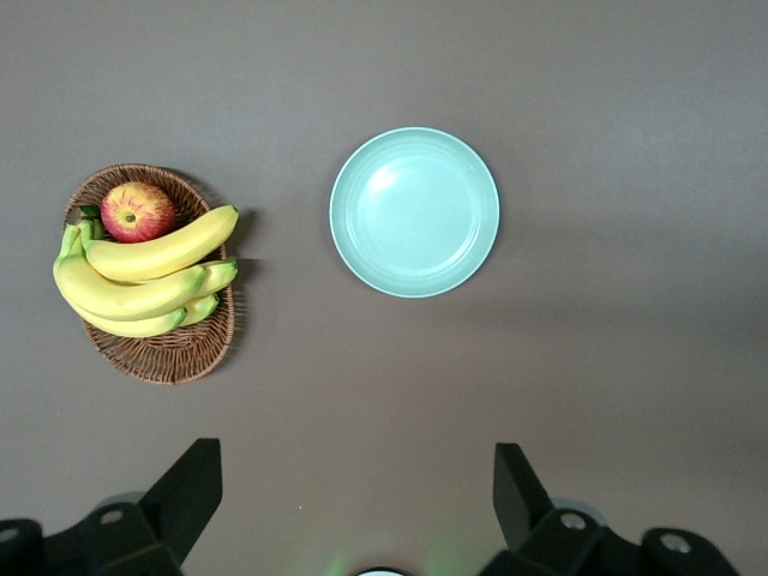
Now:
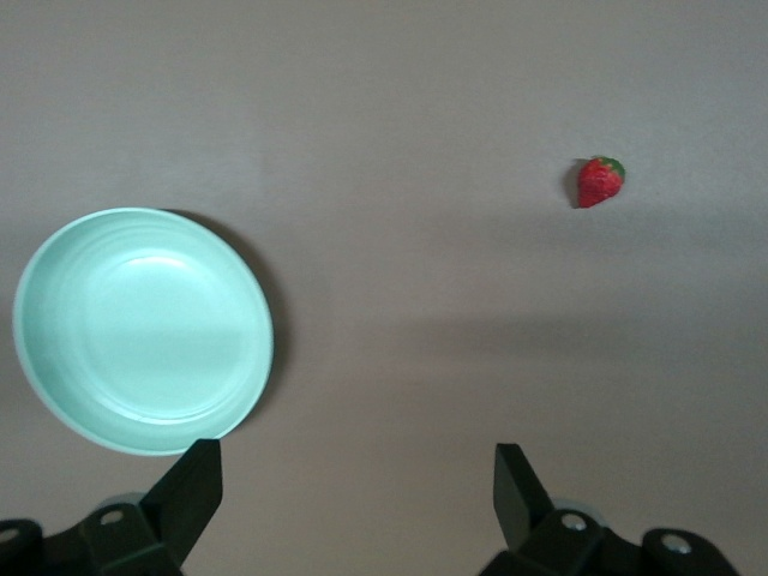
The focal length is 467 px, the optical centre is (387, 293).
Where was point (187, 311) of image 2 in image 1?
[435, 202]
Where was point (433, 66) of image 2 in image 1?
[622, 40]
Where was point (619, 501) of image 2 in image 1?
[713, 352]
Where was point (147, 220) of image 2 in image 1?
[421, 137]
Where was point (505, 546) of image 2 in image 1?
on the gripper
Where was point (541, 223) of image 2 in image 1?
[682, 152]
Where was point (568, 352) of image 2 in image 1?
[689, 243]
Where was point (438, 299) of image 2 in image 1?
[605, 201]
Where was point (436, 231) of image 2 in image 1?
[609, 154]
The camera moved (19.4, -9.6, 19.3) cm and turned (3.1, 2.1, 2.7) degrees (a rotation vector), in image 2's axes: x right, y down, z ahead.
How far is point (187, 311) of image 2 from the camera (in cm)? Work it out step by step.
Match in image 1: (435, 202)
Lens distortion: small
With the camera's turn undone = (435, 202) rotated by (-3.1, -2.1, -2.7) degrees = (414, 226)
Shift in x = 414 - 187 = 227 px
Pixels from centre = 414 - 387 = 27 px
Depth = (focal length · move right - pixels from centre · move ahead) / shift = (467 · 19.4 - 27 · 19.3) / 227 = (9059.8 - 521.1) / 227 = 8538.7 / 227 = 37.6 cm
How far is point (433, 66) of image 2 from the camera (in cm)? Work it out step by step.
Match in image 1: (622, 40)
Lens distortion: small
With the camera's turn undone = (622, 40) rotated by (-3.1, -2.1, -2.7) degrees = (584, 66)
Shift in x = 584 - 433 = 151 px
Pixels from centre = 584 - 387 = 197 px
Depth = (focal length · move right - pixels from centre · move ahead) / shift = (467 · 19.4 - 197 · 19.3) / 151 = (9059.8 - 3802.1) / 151 = 5257.7 / 151 = 34.8 cm
